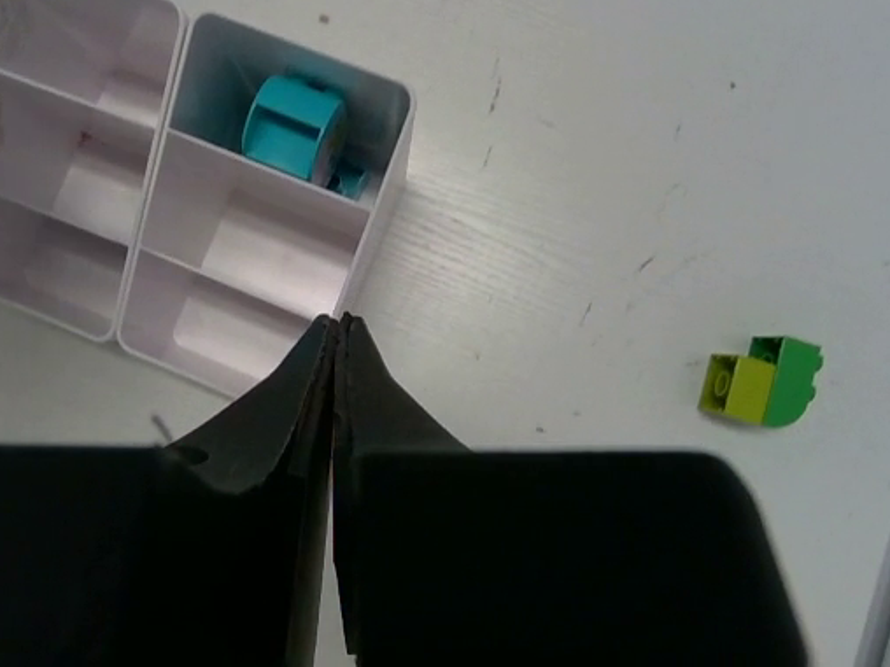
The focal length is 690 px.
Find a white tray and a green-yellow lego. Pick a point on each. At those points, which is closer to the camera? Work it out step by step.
White tray: at (109, 210), depth: about 39.8 cm
Green-yellow lego: at (740, 382), depth: about 34.4 cm
Depths: 34.4 < 39.8
Closer: green-yellow lego
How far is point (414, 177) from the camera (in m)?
0.395
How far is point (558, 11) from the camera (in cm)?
40.3
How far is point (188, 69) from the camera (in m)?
0.281
